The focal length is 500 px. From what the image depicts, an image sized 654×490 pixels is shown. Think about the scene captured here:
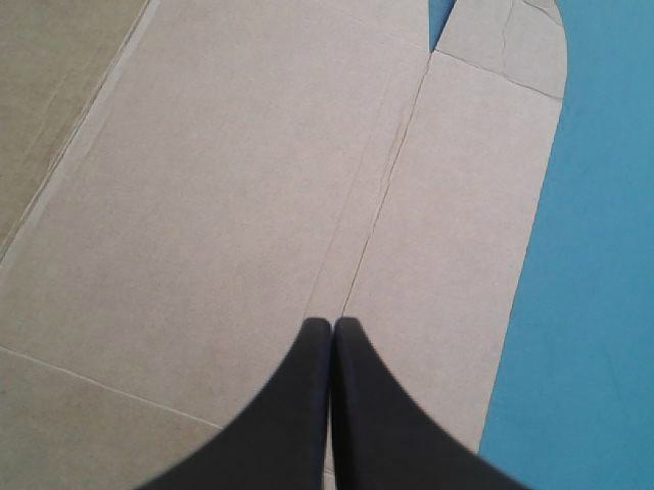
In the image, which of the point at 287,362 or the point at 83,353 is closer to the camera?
the point at 287,362

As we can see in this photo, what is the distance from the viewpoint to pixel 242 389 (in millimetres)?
272

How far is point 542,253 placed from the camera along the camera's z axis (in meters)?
0.333

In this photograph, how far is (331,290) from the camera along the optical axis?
11.77 inches

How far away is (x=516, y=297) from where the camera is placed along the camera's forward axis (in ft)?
1.055

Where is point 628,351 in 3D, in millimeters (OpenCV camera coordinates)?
(194, 83, 326)

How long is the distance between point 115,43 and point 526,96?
27.9 cm

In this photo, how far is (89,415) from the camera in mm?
257

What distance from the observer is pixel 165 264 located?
28.5cm

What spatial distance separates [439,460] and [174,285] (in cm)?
23.8

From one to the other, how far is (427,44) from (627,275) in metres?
0.208

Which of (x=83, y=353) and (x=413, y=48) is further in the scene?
(x=413, y=48)

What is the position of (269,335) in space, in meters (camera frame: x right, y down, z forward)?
(-0.032, 0.064, 0.283)

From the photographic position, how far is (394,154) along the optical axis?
333mm

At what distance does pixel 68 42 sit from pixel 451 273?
0.275 meters

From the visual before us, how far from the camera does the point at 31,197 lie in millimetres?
283
